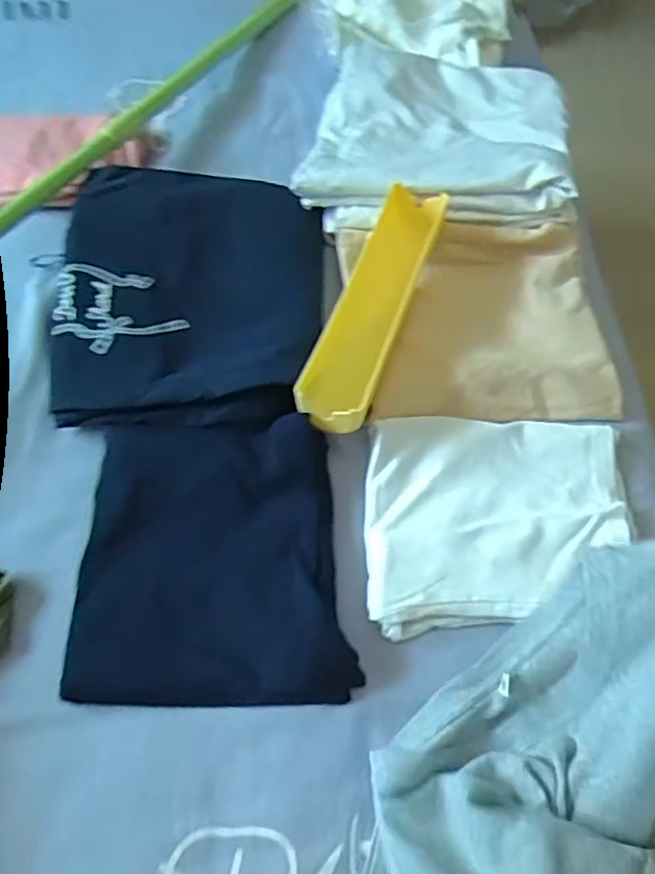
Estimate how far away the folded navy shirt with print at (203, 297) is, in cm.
61.2
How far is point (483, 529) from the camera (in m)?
0.528
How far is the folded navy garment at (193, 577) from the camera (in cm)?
50.3
